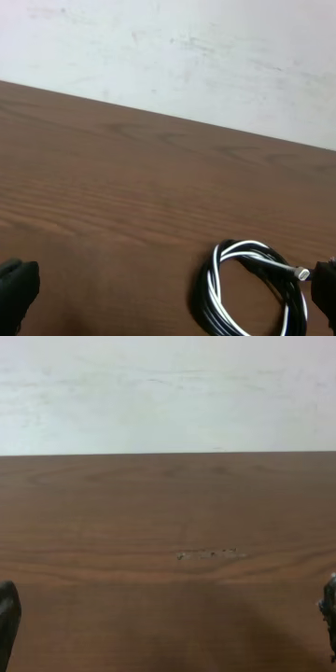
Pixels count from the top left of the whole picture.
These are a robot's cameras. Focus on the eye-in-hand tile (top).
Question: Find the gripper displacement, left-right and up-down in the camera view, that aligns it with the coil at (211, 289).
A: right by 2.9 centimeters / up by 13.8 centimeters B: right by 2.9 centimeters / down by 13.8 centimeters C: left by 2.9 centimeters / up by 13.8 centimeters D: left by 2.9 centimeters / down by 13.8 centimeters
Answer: B

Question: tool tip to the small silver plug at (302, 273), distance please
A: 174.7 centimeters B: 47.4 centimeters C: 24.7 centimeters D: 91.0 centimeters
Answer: C

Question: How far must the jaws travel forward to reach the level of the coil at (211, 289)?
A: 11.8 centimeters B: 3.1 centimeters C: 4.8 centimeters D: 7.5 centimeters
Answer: A

